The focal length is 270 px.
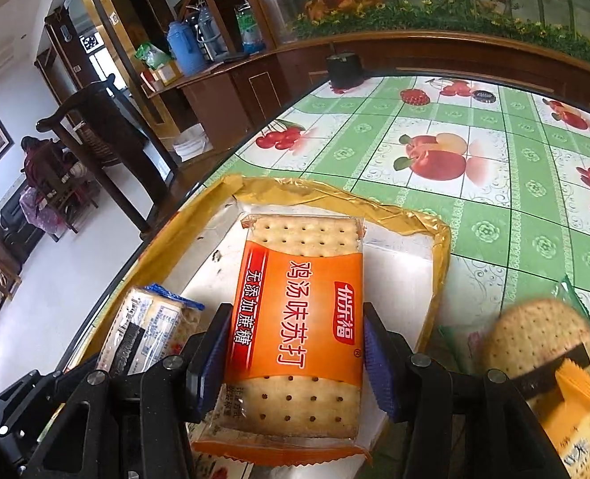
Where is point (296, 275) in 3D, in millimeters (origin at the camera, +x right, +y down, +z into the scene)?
(1, 15, 116)

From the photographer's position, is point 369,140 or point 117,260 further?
point 117,260

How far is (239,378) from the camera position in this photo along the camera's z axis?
92 mm

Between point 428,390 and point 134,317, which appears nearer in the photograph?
point 428,390

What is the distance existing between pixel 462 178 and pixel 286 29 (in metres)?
1.254

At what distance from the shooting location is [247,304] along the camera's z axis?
10.9 centimetres

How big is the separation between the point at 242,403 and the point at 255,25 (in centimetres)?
142.5

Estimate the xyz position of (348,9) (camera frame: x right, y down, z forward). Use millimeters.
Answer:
(220, -933, 804)

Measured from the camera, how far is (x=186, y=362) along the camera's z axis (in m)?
0.077

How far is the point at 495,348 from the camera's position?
10.4 centimetres

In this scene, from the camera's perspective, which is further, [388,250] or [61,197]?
[61,197]

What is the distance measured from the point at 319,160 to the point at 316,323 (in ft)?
0.710

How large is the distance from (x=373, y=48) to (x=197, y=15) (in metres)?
1.048

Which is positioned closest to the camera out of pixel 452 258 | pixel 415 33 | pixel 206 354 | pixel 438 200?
pixel 206 354

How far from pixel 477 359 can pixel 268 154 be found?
297 mm

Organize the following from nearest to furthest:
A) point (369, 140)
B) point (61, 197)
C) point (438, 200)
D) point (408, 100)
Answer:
1. point (438, 200)
2. point (369, 140)
3. point (408, 100)
4. point (61, 197)

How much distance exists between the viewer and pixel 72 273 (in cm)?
177.4

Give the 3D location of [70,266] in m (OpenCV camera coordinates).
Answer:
(-2.034, 0.249, 1.858)

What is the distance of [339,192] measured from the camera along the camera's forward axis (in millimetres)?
182

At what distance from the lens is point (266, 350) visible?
0.097 m

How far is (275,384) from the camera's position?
90 mm

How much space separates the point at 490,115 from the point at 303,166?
0.256m

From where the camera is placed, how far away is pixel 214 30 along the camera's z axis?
1088 millimetres
